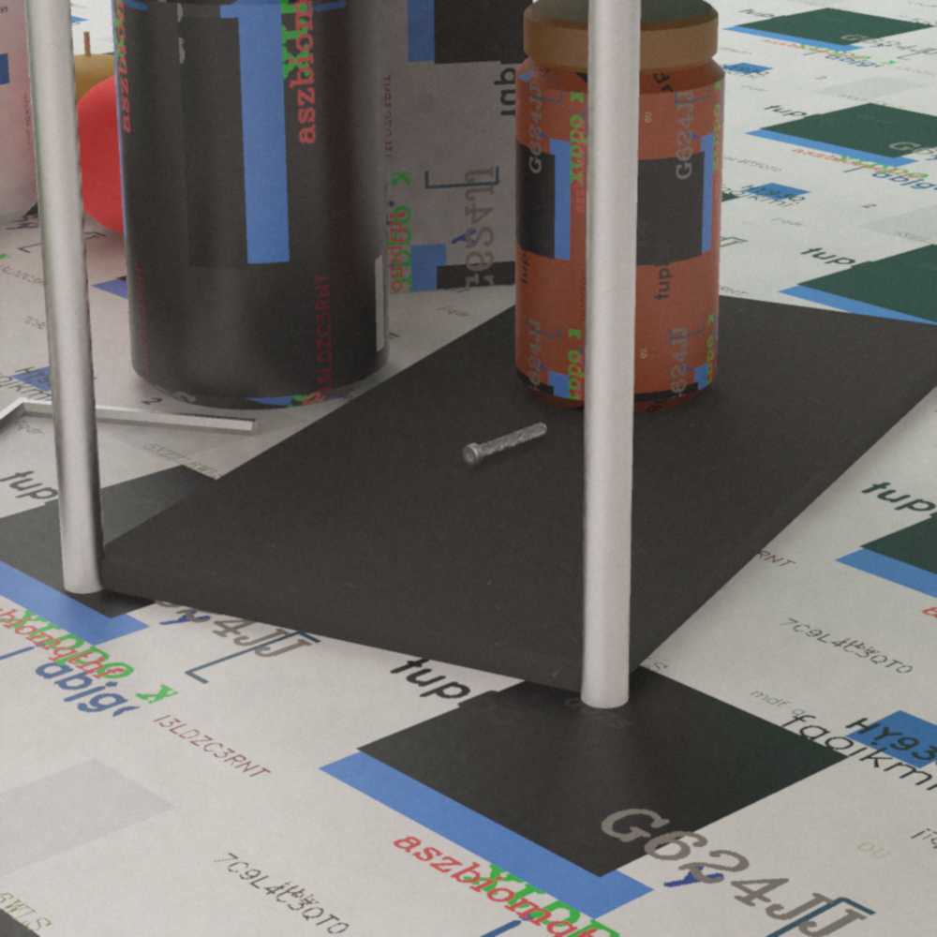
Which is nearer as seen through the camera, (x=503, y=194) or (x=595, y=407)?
(x=595, y=407)

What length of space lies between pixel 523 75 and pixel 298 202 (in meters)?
0.08

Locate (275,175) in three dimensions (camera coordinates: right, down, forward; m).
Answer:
(-0.059, -0.090, 0.773)

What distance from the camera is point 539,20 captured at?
2.439 ft

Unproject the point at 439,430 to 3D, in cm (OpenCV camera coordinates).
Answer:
(-0.9, -1.2, 76.2)

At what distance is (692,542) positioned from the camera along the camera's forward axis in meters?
0.68

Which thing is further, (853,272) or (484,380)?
(853,272)

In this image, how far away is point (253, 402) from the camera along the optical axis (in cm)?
80.0

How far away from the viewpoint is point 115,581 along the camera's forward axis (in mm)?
668

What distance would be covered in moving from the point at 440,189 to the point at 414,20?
63 millimetres

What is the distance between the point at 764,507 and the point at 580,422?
87 mm

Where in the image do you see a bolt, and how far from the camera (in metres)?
(501, 443), 0.739 metres

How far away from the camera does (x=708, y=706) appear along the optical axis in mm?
602

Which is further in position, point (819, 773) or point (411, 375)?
point (411, 375)

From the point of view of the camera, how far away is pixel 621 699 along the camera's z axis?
0.60 m

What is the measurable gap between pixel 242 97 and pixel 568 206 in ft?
0.35

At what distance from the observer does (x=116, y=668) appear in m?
0.62

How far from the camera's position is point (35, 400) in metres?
0.80
